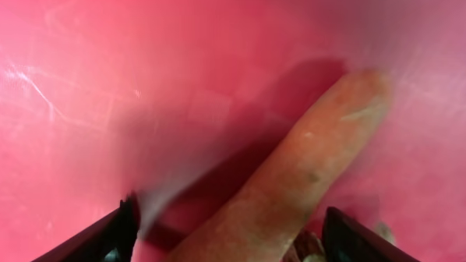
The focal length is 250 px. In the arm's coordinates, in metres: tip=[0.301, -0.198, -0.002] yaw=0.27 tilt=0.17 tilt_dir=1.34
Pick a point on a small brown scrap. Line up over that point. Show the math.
Small brown scrap: pixel (311, 257)
Spot straight below the gripper: (227, 220)
Offset right in the image ~ 0.031 m
Offset up in the image ~ -0.014 m
Image right, in the arm's axes = (cos(yaw), sin(yaw)) = (cos(0.27), sin(0.27)) = (0.964, 0.267)
Image up, in the arm's axes = (-sin(yaw), cos(yaw)) = (-0.267, 0.964)
Move = offset right * image right + offset up * image up = 0.031 * (0.964, 0.267) + (-0.014) * (-0.267, 0.964) = (0.034, -0.005) m
Target = tip + move = (0.301, -0.198) + (0.034, -0.005) = (0.335, -0.203) m
Distance to move = sqrt(0.034**2 + (-0.005)**2) = 0.034 m
Already lined up (within 0.02 m)? 0.034 >= 0.02, so no
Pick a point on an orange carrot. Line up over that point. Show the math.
Orange carrot: pixel (292, 184)
Spot straight below the gripper: (227, 220)
Offset right in the image ~ 0.019 m
Offset up in the image ~ 0.022 m
Image right, in the arm's axes = (cos(yaw), sin(yaw)) = (cos(0.27), sin(0.27)) = (0.964, 0.267)
Image up, in the arm's axes = (-sin(yaw), cos(yaw)) = (-0.267, 0.964)
Move = offset right * image right + offset up * image up = 0.019 * (0.964, 0.267) + 0.022 * (-0.267, 0.964) = (0.012, 0.026) m
Target = tip + move = (0.301, -0.198) + (0.012, 0.026) = (0.313, -0.172) m
Distance to move = sqrt(0.012**2 + 0.026**2) = 0.029 m
Already lined up (within 0.02 m)? 0.029 >= 0.02, so no
